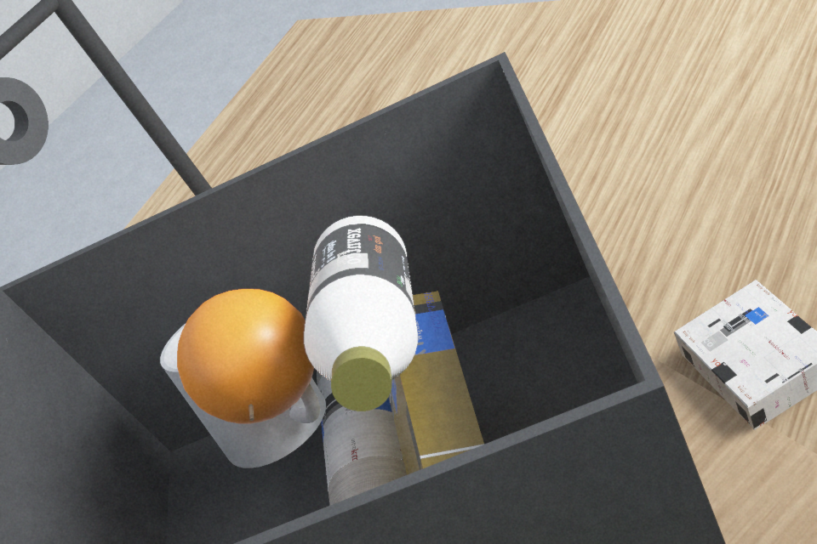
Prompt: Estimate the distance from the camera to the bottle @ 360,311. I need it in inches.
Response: approx. 19.4 inches

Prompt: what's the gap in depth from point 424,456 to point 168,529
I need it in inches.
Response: approx. 8.2 inches

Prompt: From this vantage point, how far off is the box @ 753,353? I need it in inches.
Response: approx. 24.6 inches

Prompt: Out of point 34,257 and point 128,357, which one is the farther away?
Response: point 34,257

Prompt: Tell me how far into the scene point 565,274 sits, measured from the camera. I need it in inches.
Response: approx. 29.8 inches

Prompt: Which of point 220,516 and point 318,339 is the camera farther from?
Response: point 220,516

